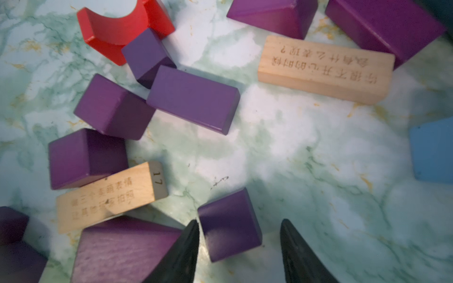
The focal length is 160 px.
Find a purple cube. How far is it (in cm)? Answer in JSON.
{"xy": [229, 225], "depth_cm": 9.4}
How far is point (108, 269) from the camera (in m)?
0.094
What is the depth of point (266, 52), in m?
0.106
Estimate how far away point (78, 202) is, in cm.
11.1
